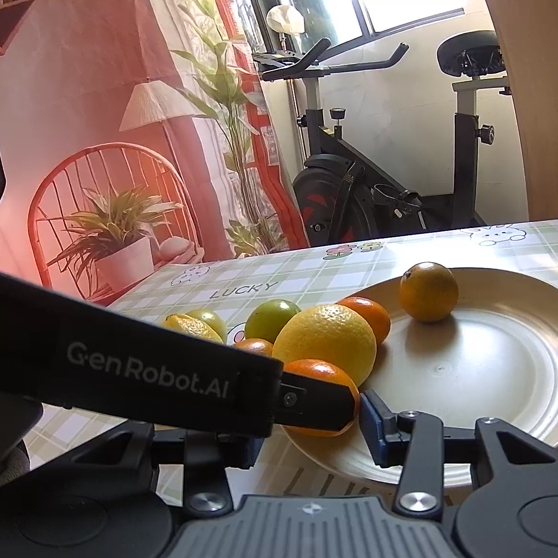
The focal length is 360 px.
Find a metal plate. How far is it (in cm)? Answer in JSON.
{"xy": [519, 352], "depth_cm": 19.2}
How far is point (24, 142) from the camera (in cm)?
49.3
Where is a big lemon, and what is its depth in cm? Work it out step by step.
Position in the image: (332, 332)
Opposite edges: (284, 325), (376, 353)
Size in the image = √((376 − 284)² + (353 − 325)²) = 96 px
True size ≈ 5.4 cm
Distance from the camera = focal length × true size ÷ size in the image = 360 × 5.4 ÷ 96 = 20.3 cm
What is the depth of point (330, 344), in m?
0.186
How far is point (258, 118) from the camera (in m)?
1.066
